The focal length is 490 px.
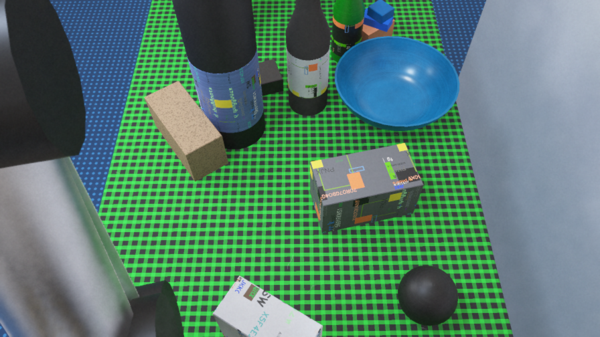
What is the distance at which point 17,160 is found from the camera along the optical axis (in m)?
0.210

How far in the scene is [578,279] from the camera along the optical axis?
800mm

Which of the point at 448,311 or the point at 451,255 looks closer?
the point at 448,311

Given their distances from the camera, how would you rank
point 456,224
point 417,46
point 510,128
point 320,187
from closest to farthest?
point 320,187
point 456,224
point 417,46
point 510,128

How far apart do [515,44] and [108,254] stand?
974mm

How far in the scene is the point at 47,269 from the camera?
0.792ft

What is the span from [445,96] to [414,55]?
9.2 centimetres

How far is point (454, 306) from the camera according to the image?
0.537 metres

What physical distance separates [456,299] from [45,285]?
429 millimetres

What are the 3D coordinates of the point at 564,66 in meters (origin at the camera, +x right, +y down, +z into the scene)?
(0.450, -0.174, 0.836)

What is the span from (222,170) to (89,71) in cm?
128.2

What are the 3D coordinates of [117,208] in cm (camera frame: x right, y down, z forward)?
(-24.7, 5.5, 66.5)

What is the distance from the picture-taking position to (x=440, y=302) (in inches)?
20.73

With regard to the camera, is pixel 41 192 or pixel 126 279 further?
pixel 126 279

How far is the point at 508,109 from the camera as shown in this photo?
1.063 meters

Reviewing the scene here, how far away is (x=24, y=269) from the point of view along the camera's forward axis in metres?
0.235

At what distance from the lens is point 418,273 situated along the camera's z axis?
546 mm
